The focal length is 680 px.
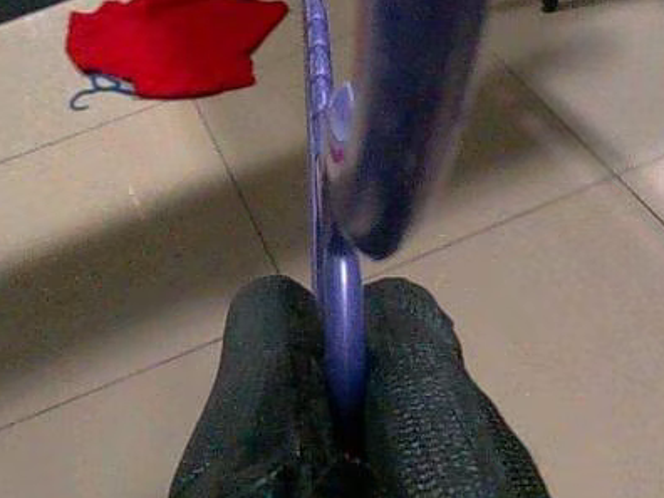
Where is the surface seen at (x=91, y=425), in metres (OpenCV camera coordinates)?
(-0.316, 0.230, 0.863)

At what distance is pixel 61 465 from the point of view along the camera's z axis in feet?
2.748

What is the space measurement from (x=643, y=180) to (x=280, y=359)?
1.093 metres

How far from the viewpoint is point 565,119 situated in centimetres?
113.7

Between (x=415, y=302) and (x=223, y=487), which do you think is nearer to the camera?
(x=223, y=487)

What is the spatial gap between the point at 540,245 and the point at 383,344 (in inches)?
38.04

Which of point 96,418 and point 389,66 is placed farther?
point 96,418

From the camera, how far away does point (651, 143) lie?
109.0 cm

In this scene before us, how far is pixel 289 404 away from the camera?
0.211 ft

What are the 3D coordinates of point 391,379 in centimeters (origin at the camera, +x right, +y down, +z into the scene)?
(0.6, 1.3, 7.0)

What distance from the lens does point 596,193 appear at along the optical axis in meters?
1.043

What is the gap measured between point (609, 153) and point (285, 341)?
111.3 centimetres

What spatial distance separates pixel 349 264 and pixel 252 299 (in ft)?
0.042

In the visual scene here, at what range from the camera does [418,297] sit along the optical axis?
0.085 m

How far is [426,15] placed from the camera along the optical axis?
0.150ft

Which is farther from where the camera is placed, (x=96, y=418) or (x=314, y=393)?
(x=96, y=418)

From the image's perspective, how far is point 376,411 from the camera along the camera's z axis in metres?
0.068

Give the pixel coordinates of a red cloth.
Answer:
[173, 34]
